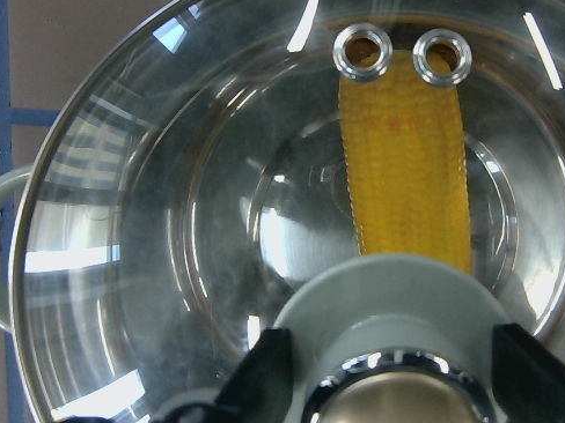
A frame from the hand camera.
Q1. Up or down in my own frame, to aim at the corn?
A1. Direction: up.

